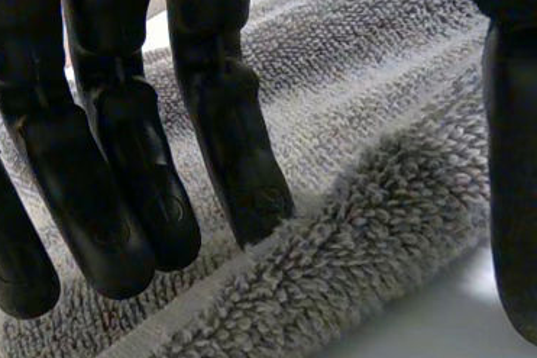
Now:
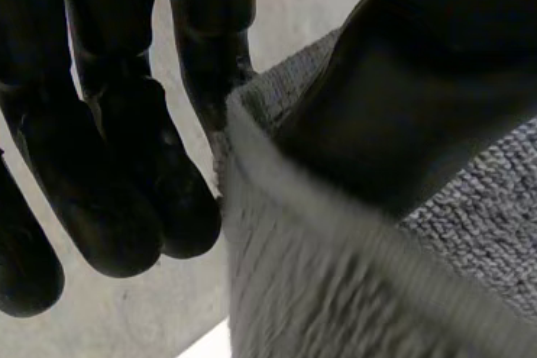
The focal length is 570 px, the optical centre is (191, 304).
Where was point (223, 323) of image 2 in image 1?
hidden
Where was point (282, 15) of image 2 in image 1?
out of view
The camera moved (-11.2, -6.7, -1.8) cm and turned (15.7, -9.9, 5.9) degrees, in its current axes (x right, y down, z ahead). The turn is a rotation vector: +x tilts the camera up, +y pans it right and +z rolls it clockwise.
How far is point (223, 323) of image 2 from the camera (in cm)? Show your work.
In image 1: hidden, so can't triangulate
Estimated depth ≈ 70.7 cm
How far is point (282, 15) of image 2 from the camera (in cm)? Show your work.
In image 1: out of view, so can't triangulate
Estimated depth ≈ 70.2 cm
